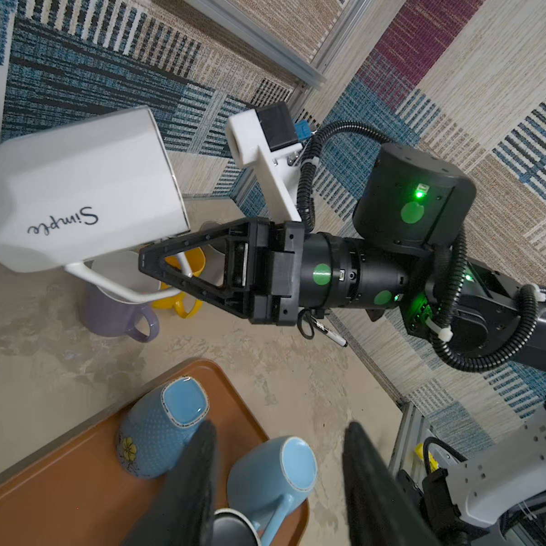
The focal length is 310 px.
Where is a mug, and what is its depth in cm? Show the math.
Pixel: (273, 476)
Edge pixels: (240, 459), (299, 505)
Apparent size = √((299 − 240)² + (505 − 459)²) = 75 px
Real size ≈ 9.2 cm
Depth = focal length × real size / apparent size = 310 × 9.2 / 75 = 38.0 cm
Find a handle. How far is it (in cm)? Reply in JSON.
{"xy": [136, 334], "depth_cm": 43.6}
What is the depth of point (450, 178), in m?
0.203
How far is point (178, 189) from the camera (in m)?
0.189
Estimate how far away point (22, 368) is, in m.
0.353
